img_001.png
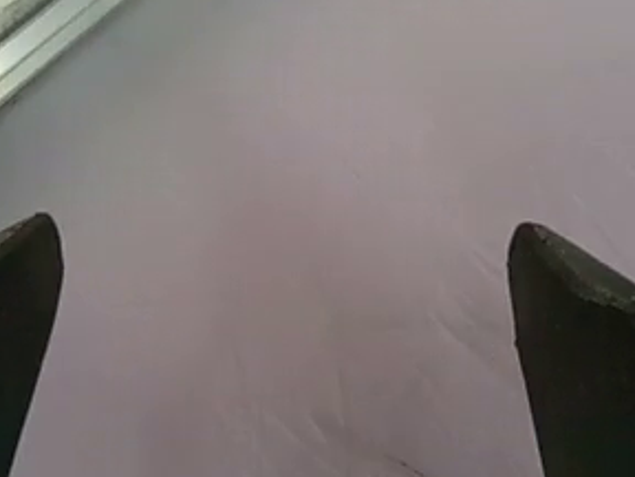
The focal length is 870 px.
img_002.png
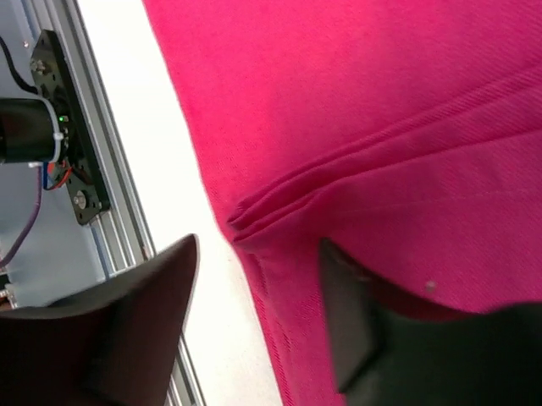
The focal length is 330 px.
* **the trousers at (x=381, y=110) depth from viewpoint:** 13.7 cm.
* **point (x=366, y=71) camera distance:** 13.9 cm.
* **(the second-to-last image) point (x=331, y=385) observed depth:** 21.7 cm.
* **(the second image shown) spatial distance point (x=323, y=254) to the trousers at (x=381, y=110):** 6.4 cm.
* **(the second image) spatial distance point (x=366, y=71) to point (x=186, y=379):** 28.5 cm.
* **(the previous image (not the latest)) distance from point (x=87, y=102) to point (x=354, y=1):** 10.8 cm.
